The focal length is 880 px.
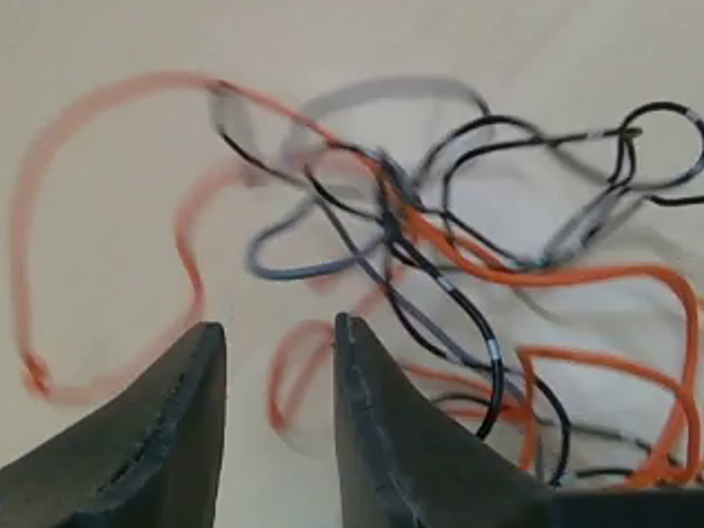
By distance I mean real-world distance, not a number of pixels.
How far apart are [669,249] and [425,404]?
10.1cm

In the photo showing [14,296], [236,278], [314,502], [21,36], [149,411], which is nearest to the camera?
[149,411]

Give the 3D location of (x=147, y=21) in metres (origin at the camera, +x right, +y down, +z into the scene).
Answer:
(-0.063, -0.075, 0.264)

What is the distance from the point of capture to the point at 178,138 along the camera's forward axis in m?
0.244

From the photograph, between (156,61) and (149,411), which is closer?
(149,411)

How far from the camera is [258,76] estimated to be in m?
0.241

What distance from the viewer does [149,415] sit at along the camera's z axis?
100 millimetres

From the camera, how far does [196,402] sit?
11.4 centimetres

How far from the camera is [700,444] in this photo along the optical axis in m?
0.171

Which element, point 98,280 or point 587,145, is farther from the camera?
point 98,280

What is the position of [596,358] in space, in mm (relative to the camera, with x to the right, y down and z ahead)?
(50, 19, 182)

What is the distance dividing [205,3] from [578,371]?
0.154 m

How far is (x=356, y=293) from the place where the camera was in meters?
0.208

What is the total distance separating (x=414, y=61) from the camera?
224mm

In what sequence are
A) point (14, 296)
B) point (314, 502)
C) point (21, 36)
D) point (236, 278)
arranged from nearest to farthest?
point (314, 502), point (236, 278), point (14, 296), point (21, 36)

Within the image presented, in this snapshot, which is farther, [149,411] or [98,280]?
[98,280]

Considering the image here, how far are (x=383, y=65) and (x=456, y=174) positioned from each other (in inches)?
1.54

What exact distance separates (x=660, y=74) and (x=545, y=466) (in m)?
0.091

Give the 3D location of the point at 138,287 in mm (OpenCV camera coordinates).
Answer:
(-57, 6, 232)

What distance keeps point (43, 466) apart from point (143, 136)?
17.6 cm

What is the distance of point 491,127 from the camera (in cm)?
20.9

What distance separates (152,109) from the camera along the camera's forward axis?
0.251 meters

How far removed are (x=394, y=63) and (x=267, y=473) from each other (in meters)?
0.107
